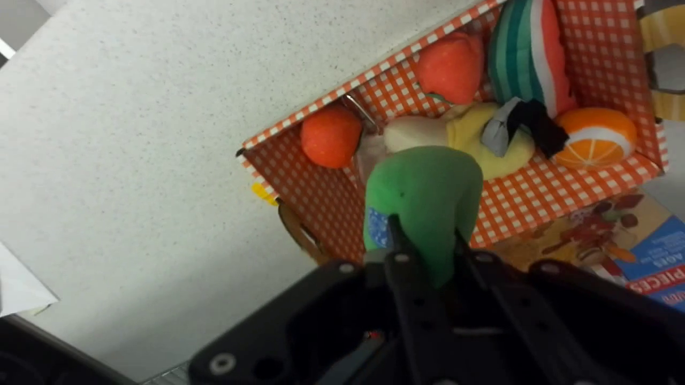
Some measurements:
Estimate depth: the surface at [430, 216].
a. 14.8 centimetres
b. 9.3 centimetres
a
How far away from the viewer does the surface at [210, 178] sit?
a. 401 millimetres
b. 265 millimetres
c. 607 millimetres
a
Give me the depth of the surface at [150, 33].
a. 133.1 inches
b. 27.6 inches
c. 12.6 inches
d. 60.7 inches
c
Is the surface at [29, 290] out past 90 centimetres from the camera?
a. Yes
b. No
b
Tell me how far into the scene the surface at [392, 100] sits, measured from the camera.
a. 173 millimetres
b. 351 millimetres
b
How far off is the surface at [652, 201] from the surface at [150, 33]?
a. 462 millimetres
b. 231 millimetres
a
